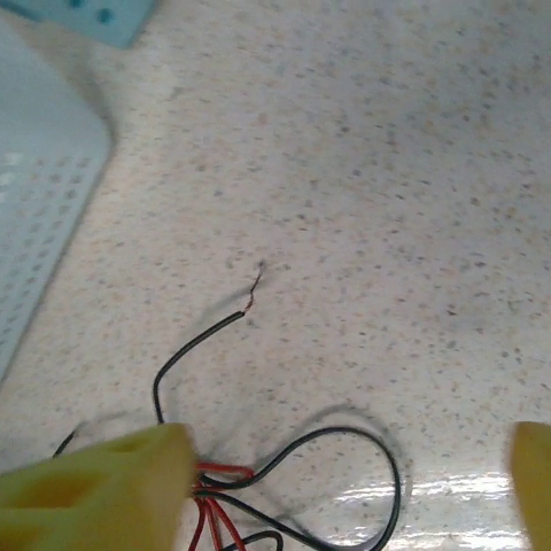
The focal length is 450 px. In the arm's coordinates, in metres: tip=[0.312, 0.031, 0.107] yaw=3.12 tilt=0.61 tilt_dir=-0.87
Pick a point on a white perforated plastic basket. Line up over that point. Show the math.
White perforated plastic basket: pixel (40, 144)
Where the gripper would land: (449, 360)
Error right in the image ≈ -0.176 m
Error up in the image ≈ 0.097 m
Image right, in the arm's axes = (cos(yaw), sin(yaw)) = (cos(3.12), sin(3.12)) = (-1.000, 0.022)
Image up, in the arm's axes = (-sin(yaw), cos(yaw)) = (-0.022, -1.000)
Move = error right * image right + error up * image up = -0.176 * (-1.000, 0.022) + 0.097 * (-0.022, -1.000) = (0.174, -0.101) m
New position = tip + move = (0.312, 0.031) + (0.174, -0.101) = (0.486, -0.070) m
Distance to move = sqrt(0.174^2 + (-0.101)^2) = 0.201 m
Lined up already (within 0.02 m)? 0.201 >= 0.02, so no
